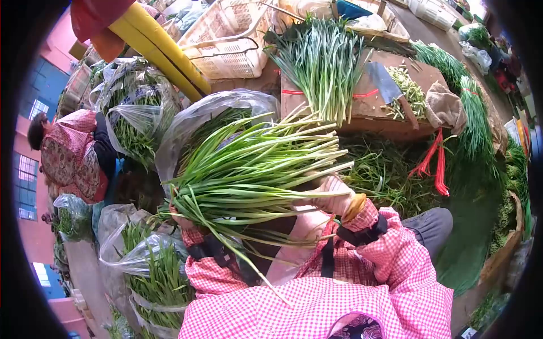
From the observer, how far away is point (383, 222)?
23.9 centimetres

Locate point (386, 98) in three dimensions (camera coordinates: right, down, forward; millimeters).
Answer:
(361, -234, 455)

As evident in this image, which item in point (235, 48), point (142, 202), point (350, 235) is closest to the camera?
point (350, 235)

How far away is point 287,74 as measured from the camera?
1.722 ft

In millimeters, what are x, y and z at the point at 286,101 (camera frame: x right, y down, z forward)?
(30, -212, 509)

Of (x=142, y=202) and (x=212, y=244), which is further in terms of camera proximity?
(x=142, y=202)

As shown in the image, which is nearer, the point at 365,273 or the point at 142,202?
the point at 365,273

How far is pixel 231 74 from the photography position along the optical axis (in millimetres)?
886

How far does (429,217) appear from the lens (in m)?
0.337

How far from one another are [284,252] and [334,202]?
15.3cm

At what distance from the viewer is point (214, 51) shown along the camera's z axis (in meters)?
0.661

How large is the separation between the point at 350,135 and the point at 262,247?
473 millimetres

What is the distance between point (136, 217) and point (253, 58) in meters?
0.874

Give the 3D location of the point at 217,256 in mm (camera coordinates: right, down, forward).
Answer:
(-113, 166, 290)

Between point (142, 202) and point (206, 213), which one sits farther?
point (142, 202)

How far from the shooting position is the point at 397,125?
502 mm

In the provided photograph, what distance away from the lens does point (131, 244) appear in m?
0.285

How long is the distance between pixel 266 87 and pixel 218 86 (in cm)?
32.8

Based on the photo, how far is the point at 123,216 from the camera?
448 millimetres

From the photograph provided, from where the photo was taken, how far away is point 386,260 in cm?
20.4

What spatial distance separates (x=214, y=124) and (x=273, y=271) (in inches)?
24.31

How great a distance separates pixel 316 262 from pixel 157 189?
1.038 meters

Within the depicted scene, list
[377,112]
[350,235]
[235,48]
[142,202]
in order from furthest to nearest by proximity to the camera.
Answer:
1. [142,202]
2. [235,48]
3. [377,112]
4. [350,235]
